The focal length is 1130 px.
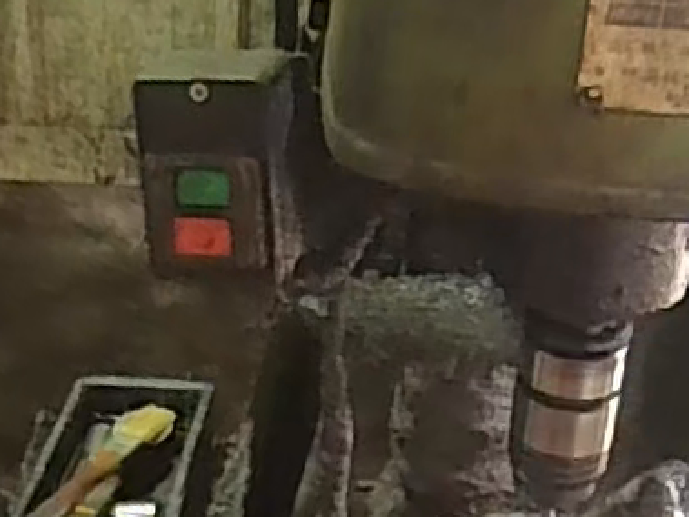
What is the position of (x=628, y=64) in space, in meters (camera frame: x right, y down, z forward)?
(0.079, -0.054, 0.319)

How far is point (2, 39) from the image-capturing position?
1291 millimetres

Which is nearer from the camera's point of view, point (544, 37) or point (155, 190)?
point (544, 37)

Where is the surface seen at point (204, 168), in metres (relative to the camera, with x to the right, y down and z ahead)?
(-0.056, -0.036, 0.451)

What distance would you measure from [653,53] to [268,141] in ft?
0.581

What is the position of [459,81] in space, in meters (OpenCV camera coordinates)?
(0.033, -0.052, 0.330)

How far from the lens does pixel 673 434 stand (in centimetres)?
142.7

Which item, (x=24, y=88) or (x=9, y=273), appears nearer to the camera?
(x=24, y=88)

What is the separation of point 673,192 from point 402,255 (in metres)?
0.337

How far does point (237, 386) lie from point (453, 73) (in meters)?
1.249

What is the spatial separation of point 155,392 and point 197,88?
384mm

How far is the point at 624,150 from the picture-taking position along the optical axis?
331 mm

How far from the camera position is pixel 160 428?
0.763m

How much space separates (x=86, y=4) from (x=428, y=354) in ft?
2.616

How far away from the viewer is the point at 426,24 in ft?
1.071

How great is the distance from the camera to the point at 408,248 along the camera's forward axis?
2.176 ft

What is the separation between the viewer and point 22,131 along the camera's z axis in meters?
1.364

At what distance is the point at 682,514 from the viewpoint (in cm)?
62.3

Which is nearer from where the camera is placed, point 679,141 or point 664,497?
point 679,141

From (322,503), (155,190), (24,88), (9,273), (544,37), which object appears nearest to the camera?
(544,37)

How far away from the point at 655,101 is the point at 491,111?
46mm

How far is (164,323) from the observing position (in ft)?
5.068

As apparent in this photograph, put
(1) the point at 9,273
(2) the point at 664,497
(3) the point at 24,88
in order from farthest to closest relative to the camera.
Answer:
(1) the point at 9,273, (3) the point at 24,88, (2) the point at 664,497
